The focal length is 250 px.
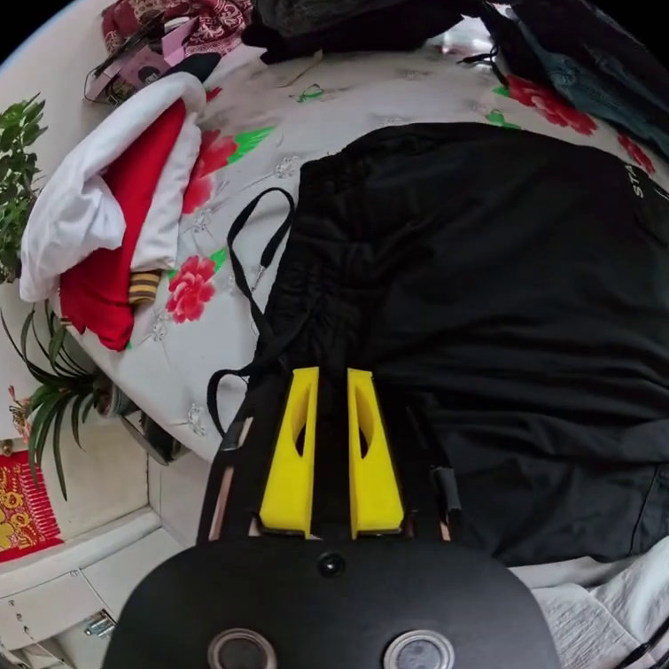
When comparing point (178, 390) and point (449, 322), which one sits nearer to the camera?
point (449, 322)

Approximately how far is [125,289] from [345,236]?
0.856 ft

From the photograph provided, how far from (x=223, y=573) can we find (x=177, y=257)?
31.6cm

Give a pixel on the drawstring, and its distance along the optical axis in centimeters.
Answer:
(251, 240), 23.1 centimeters

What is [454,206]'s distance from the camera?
163 millimetres

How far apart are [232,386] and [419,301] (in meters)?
0.17

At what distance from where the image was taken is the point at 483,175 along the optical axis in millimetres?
160

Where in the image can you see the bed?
[370, 97]

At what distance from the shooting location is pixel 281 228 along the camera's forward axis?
22.3cm

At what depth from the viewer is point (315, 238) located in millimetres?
200

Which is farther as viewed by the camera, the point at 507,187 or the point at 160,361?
the point at 160,361

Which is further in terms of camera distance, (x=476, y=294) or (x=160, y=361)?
(x=160, y=361)

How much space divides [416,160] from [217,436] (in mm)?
302

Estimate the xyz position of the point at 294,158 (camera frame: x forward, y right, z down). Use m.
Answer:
(0.234, -0.042, -0.192)

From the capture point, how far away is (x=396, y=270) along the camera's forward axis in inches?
6.88

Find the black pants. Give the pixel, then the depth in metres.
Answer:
(511, 292), 0.145 metres

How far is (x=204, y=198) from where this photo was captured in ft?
0.86

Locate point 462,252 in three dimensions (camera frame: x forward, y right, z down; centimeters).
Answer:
(15.6, 8.8, -5.8)

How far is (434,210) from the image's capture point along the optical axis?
167 mm

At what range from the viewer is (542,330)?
13.4 centimetres
